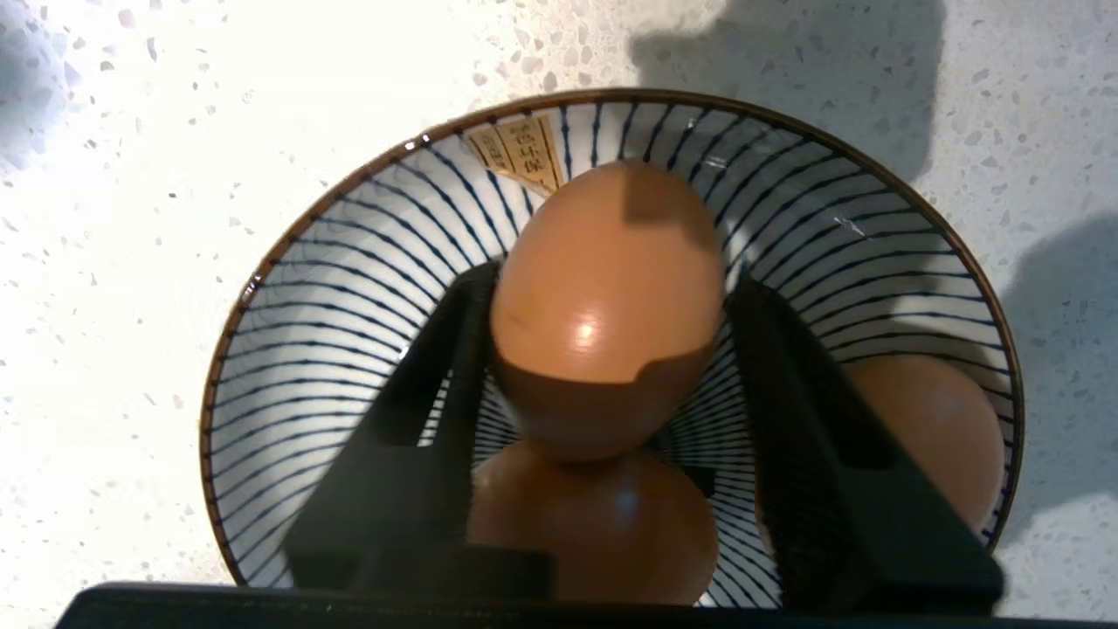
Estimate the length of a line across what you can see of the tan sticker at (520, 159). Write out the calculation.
Real span: about 1.5 cm
Endpoints: (486, 168), (554, 151)
Span in the image = sqrt((554 - 486)^2 + (168 - 151)^2) = 70 px
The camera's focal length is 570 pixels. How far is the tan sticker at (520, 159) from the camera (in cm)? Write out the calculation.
Depth = focal length * real span / span in the image = 570 * 1.5 / 70 = 12.2 cm
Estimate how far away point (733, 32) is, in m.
0.122
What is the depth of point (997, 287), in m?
0.143
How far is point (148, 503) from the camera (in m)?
0.164
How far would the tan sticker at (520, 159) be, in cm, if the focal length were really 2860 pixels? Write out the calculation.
Depth = focal length * real span / span in the image = 2860 * 1.5 / 70 = 61.3 cm
